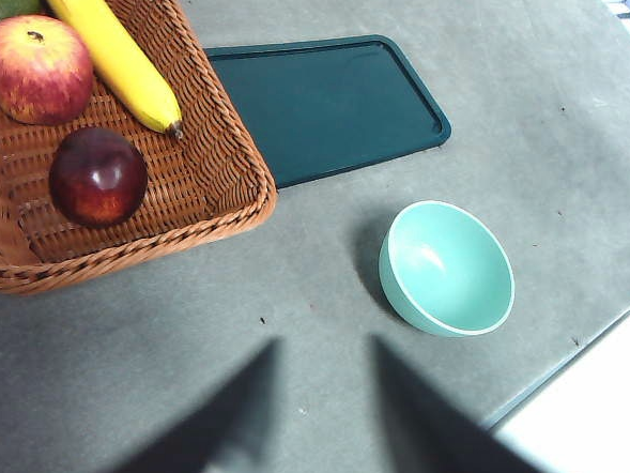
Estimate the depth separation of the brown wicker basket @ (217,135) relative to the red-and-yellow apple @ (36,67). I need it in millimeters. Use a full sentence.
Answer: Measured from the camera, the brown wicker basket @ (217,135) sits behind the red-and-yellow apple @ (36,67) by 62 mm.
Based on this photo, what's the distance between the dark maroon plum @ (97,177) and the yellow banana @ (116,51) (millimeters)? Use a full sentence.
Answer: A straight line from the dark maroon plum @ (97,177) to the yellow banana @ (116,51) would be 131 mm long.
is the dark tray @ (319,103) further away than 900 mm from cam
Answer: no
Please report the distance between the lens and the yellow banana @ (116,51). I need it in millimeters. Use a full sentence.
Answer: The yellow banana @ (116,51) appears at a camera distance of 383 mm.
